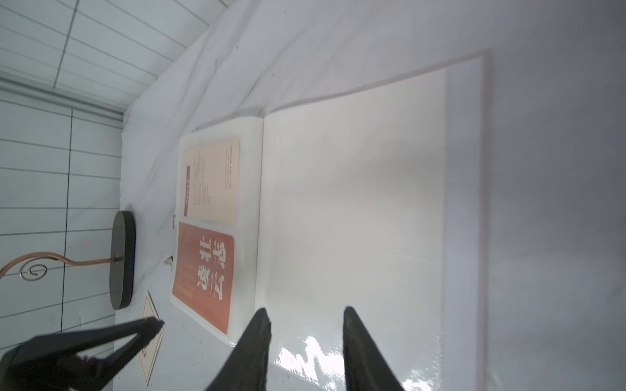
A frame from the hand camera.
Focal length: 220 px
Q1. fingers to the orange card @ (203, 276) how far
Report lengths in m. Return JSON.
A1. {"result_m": 0.229}

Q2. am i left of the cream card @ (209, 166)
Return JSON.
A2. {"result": false}

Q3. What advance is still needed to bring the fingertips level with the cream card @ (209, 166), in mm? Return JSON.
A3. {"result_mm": 210}

